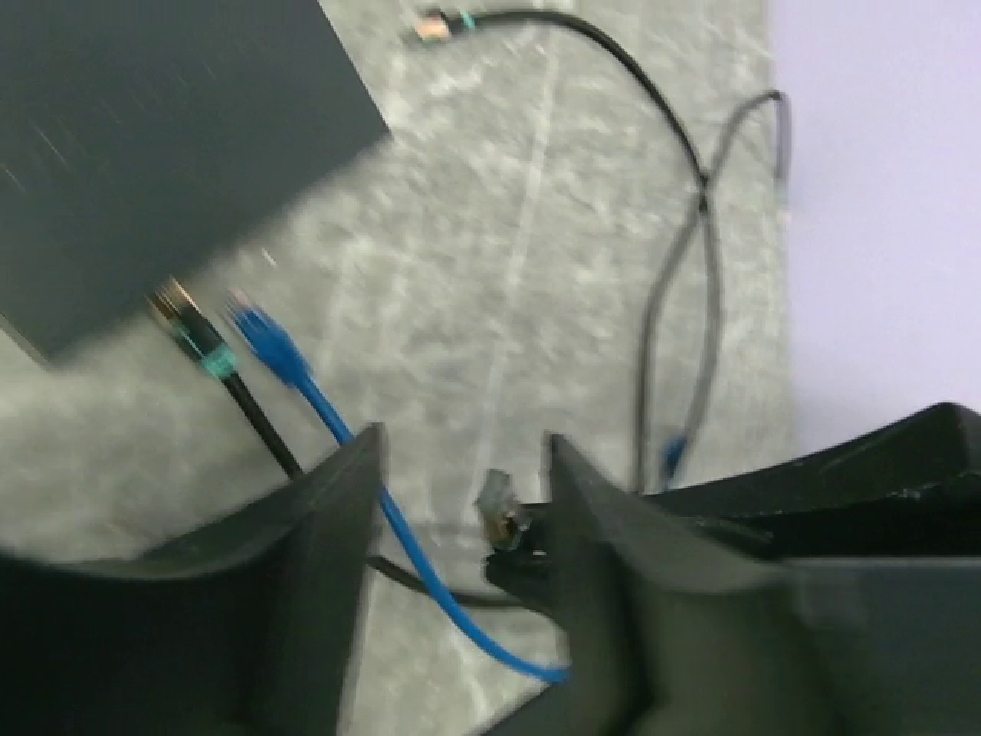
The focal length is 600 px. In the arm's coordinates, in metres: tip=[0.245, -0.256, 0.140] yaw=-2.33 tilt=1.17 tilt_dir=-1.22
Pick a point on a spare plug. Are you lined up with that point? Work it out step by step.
Spare plug: pixel (436, 23)
Where the gripper would land, going straight down: (243, 432)
Error right in the picture ≈ 0.085 m
Error up in the picture ≈ 0.212 m
Picture right, in the arm's axes = (cos(yaw), sin(yaw)) = (cos(-2.33), sin(-2.33)) = (-0.688, -0.725)
Picture up, in the arm's axes = (-sin(yaw), cos(yaw)) = (0.725, -0.688)
Move = error right · picture right + error up · picture up = 0.085 · (-0.688, -0.725) + 0.212 · (0.725, -0.688) = (0.095, -0.207) m
Target = tip + move = (0.245, -0.256) + (0.095, -0.207) = (0.340, -0.463) m
Length of the move = √(0.095² + (-0.207)²) = 0.228 m
Lined up (within 0.02 m)? 0.228 ≥ 0.02, so no
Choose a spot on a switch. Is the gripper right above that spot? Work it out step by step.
Switch: pixel (154, 138)
Where the gripper would land, going straight down: (243, 432)
Error right in the picture ≈ -0.047 m
Error up in the picture ≈ 0.096 m
Picture right, in the arm's axes = (cos(yaw), sin(yaw)) = (cos(-2.33), sin(-2.33)) = (-0.688, -0.725)
Picture up, in the arm's axes = (-sin(yaw), cos(yaw)) = (0.725, -0.688)
Move = error right · picture right + error up · picture up = -0.047 · (-0.688, -0.725) + 0.096 · (0.725, -0.688) = (0.102, -0.032) m
Target = tip + move = (0.245, -0.256) + (0.102, -0.032) = (0.347, -0.288) m
Length of the move = √(0.102² + (-0.032)²) = 0.107 m
Lined up (within 0.02 m)? 0.107 ≥ 0.02, so no
